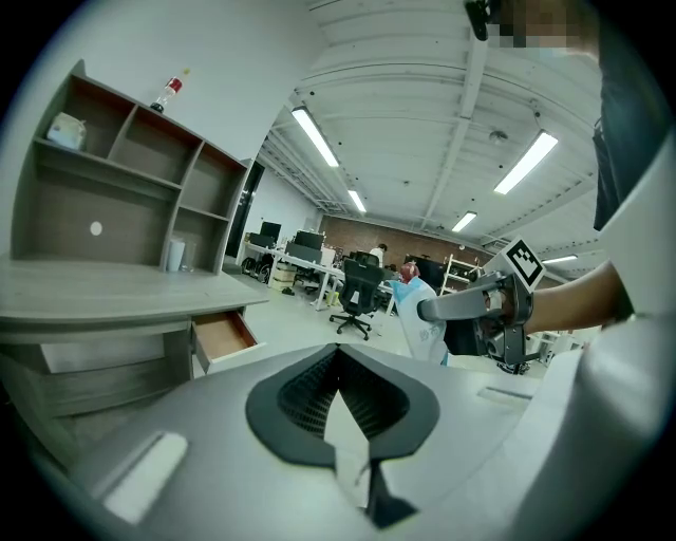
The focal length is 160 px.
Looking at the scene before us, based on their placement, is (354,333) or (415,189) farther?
(415,189)

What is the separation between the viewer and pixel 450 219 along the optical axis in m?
3.691

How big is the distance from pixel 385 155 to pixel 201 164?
9.046 ft

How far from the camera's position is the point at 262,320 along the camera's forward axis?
1.769 meters

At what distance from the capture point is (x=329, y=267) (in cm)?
269.8

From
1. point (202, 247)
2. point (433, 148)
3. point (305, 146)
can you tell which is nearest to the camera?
point (202, 247)

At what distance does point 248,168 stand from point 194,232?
0.418m

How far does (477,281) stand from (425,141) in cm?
258.4

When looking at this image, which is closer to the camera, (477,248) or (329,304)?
(329,304)

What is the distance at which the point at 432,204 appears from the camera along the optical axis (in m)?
3.099

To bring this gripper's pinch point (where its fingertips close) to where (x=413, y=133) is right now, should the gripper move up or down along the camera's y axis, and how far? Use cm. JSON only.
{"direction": "up", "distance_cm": 188.1}

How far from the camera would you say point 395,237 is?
4.801 meters

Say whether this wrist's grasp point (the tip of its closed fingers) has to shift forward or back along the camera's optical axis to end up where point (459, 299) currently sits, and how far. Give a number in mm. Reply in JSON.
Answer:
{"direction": "forward", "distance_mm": 44}

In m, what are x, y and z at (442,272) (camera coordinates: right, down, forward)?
(3.078, 0.173, 4.192)

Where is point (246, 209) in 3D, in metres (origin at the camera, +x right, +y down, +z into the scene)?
(-2.160, -1.353, 3.410)

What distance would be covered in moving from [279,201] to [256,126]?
3.692m

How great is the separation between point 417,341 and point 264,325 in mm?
1848

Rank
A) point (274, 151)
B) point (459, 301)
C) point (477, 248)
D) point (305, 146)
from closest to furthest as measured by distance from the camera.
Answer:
1. point (459, 301)
2. point (305, 146)
3. point (274, 151)
4. point (477, 248)

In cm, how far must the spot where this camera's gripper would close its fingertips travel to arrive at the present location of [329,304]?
314.9

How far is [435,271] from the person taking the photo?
4.265 m

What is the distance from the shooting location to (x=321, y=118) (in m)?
1.792

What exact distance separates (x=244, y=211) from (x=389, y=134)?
3399 mm

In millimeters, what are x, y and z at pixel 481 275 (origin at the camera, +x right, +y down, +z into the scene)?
(218, 14, 193)

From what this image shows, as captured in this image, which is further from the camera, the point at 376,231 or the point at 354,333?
the point at 376,231

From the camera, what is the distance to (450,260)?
154.96 inches

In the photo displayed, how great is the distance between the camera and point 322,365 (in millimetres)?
84

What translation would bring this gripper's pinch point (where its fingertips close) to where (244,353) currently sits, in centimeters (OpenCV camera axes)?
(-29.1, 21.5, 30.4)
